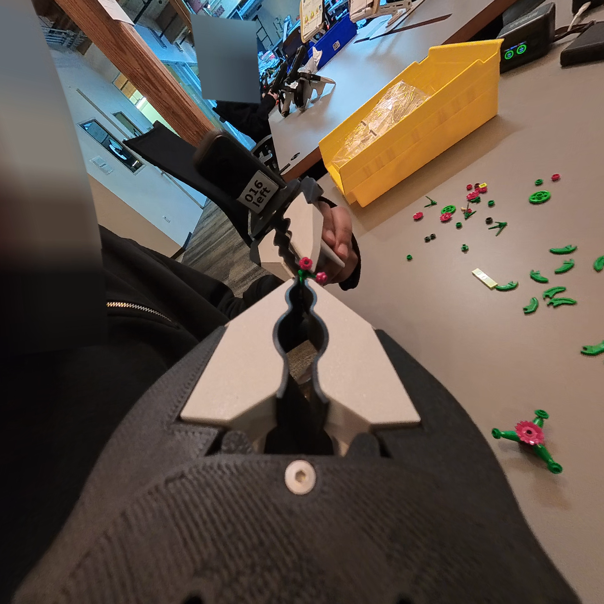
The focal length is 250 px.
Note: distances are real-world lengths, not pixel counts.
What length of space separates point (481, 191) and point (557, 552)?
385 mm

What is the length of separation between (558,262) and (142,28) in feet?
23.426

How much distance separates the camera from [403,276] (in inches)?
14.28

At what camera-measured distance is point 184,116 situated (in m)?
1.538

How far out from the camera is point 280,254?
0.613ft

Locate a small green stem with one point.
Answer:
[302,278]

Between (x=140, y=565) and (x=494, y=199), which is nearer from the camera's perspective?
(x=140, y=565)

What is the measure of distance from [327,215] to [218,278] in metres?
2.557

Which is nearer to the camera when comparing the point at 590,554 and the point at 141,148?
the point at 590,554

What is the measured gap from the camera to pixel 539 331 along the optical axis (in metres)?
0.234

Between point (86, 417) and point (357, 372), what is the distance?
0.214 m

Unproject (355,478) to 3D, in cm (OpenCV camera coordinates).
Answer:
(1.0, 3.5, 5.0)

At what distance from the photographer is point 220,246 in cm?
321.7

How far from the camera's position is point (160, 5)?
4.644m

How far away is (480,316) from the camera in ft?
0.893

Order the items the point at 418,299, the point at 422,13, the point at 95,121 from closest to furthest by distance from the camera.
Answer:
the point at 418,299
the point at 422,13
the point at 95,121

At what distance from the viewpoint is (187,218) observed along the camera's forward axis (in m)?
4.638

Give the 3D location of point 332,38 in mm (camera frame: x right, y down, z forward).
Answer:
(184, -1599, 1538)

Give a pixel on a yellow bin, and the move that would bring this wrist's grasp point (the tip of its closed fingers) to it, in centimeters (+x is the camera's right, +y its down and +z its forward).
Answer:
(408, 131), offset (18.0, -27.4, 27.4)
